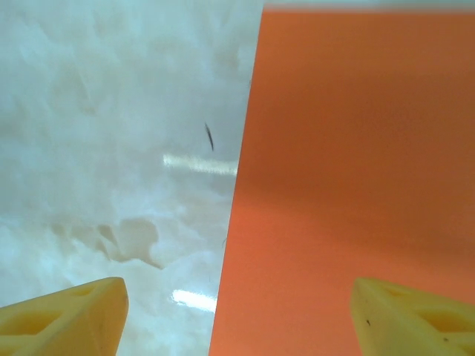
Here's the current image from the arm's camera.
the move, not forward, that aims the claw at the sheet seen at [356, 170] in inches? Roughly is fine. Write numbers in words.
Answer:
two inches right, one inch up
how much further does the gripper need to advance to be level with the sheet seen at [356, 170]
Use inches. Roughly is fine. Write numbers in words.
Answer:
two inches
